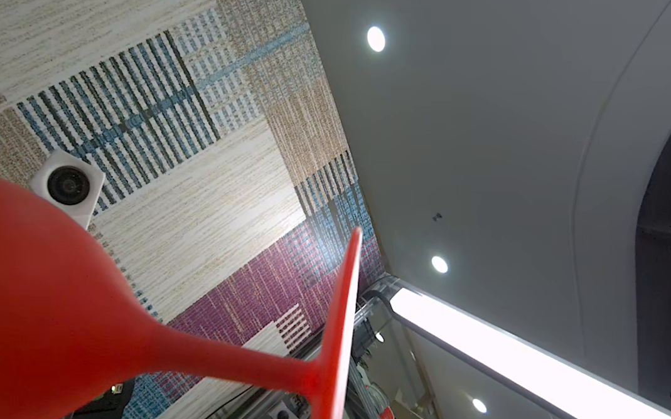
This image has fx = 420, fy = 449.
<question>Distance from camera: which is greater, the spot at pixel (580,142) or the spot at pixel (184,32)?</question>
<answer>The spot at pixel (580,142), by depth.</answer>
<question>Find the depth of the spot at pixel (628,330). Report lengths in meters. No need to be exact.</question>
<answer>Estimated at 2.12 m.</answer>
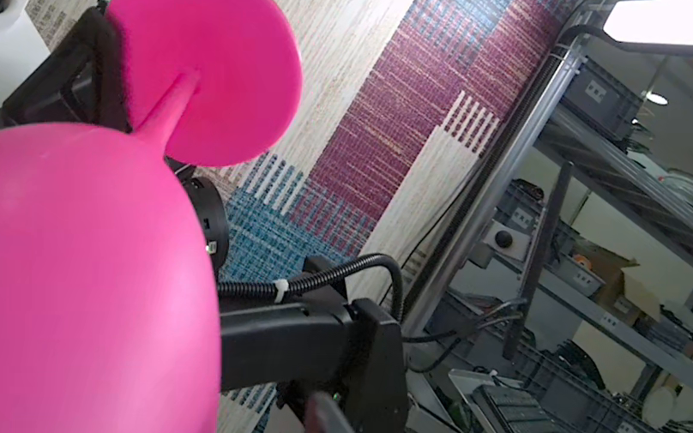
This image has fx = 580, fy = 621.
<question>Distance from camera: which is greater, the spot at pixel (376,50) or the spot at pixel (421,413)?</question>
<answer>The spot at pixel (421,413), by depth.</answer>
<question>Find the depth of the spot at pixel (362,249). Report lengths in meters. No need to be exact.</question>
<answer>Estimated at 0.89 m.</answer>
